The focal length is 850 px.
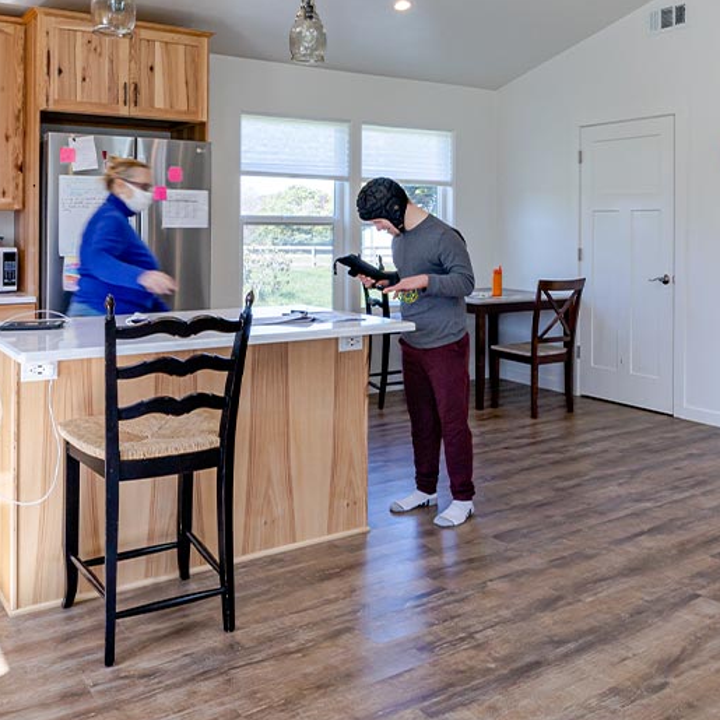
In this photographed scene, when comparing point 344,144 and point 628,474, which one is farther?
point 344,144

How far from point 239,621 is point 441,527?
1.11 meters

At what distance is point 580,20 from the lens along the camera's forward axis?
5.68 meters

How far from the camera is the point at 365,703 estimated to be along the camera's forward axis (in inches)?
90.8

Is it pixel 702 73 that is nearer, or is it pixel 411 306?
pixel 411 306

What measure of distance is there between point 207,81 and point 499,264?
10.1 ft

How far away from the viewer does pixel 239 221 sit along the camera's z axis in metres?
5.77

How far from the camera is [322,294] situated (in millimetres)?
6193

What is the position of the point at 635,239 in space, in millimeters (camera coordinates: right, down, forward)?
(1944, -853, 5820)

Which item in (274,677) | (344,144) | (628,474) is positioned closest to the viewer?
(274,677)

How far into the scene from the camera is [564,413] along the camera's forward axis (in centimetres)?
581

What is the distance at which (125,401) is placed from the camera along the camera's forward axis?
9.82 feet

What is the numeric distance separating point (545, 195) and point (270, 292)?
2.31 meters

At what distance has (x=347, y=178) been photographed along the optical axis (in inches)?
245

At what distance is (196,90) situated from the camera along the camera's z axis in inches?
194

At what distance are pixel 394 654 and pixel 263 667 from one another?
1.25ft

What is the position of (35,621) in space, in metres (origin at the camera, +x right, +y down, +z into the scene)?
(-1.03, 0.82, 2.83)

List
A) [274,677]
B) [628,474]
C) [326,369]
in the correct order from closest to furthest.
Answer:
[274,677], [326,369], [628,474]

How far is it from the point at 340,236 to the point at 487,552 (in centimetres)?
338

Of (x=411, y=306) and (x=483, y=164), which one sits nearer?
(x=411, y=306)

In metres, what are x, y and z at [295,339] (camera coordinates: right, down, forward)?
(-0.23, -0.08, 3.05)

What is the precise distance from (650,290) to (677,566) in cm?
301

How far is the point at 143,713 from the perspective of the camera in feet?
7.50
